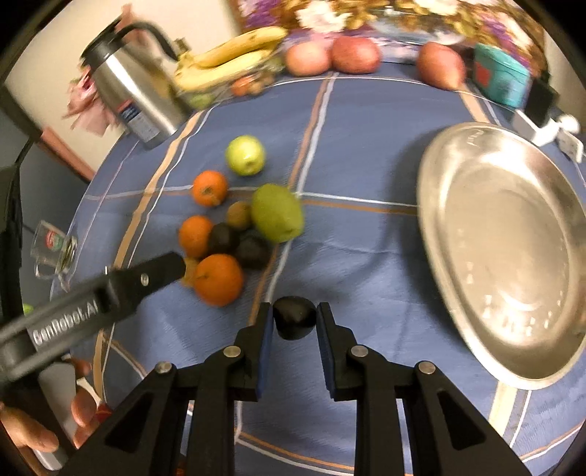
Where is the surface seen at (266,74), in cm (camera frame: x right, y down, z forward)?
(-3.9, -27.4, 26.6)

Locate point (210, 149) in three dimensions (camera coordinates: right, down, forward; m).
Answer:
(-0.108, -0.134, 0.260)

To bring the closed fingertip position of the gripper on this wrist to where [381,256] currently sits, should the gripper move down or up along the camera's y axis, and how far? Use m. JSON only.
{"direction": "up", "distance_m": 0.033}

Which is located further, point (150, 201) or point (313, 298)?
point (150, 201)

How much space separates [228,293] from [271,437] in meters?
0.114

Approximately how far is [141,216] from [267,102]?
23.7cm

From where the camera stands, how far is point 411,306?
0.134m

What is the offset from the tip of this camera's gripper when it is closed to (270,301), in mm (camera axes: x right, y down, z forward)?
(-17, 0, 34)

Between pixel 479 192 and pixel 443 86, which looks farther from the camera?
pixel 443 86

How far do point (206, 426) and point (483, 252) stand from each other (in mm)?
198

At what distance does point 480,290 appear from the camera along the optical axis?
120 millimetres

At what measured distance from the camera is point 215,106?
12.35 inches

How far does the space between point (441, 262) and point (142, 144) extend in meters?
0.490

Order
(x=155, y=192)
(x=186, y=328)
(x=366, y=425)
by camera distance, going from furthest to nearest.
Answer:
(x=155, y=192) → (x=186, y=328) → (x=366, y=425)

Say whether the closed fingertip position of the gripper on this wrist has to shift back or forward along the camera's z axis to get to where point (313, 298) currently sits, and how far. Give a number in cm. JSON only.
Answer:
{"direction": "forward", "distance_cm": 2.6}

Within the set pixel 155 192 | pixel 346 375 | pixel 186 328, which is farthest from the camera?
pixel 155 192

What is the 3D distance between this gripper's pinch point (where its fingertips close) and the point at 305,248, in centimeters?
5.8

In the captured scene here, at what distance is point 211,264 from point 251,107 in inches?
9.76

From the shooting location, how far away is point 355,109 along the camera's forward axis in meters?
0.216

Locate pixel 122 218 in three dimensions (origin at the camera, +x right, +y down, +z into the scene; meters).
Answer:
(-0.263, -0.052, 0.274)

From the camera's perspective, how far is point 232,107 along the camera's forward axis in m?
0.293

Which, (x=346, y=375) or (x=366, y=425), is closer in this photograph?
(x=366, y=425)

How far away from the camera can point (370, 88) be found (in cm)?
22.6

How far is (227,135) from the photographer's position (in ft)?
0.855

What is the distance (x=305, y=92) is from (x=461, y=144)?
215mm

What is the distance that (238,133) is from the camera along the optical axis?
254 mm

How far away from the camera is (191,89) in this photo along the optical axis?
0.272 metres
